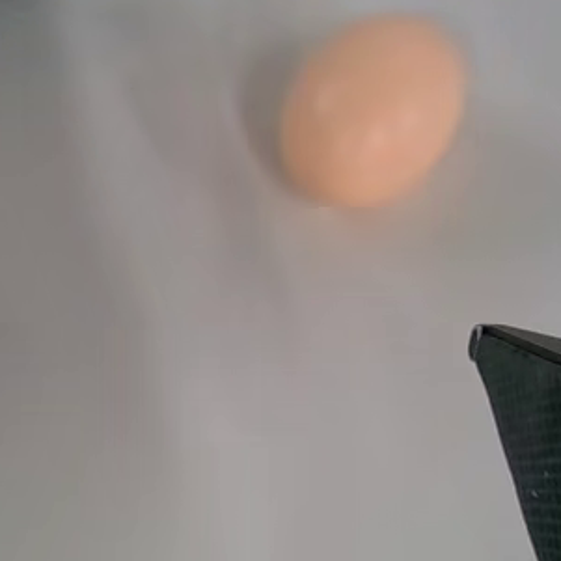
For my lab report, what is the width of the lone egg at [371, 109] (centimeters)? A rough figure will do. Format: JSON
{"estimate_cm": 5}
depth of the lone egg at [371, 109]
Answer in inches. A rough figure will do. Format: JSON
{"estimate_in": 7}
